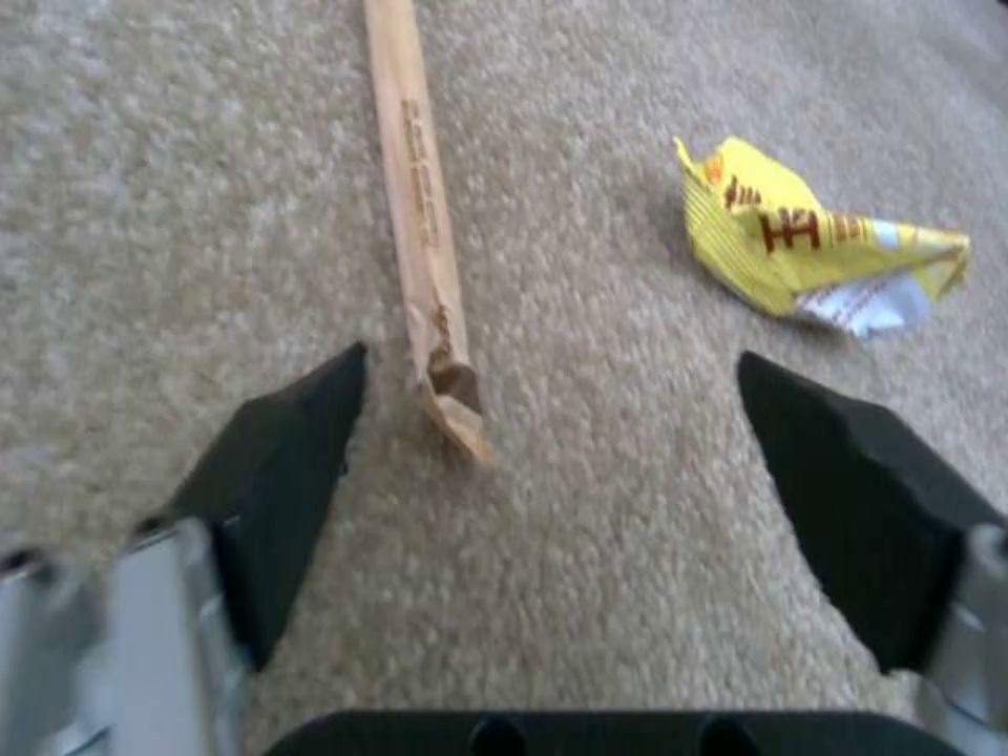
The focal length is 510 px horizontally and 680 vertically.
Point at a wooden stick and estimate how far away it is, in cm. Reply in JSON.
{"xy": [421, 225], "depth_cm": 14.9}
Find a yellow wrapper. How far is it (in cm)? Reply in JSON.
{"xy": [809, 247], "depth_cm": 20.2}
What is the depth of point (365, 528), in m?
0.119
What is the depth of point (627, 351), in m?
0.172
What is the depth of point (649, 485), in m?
0.156
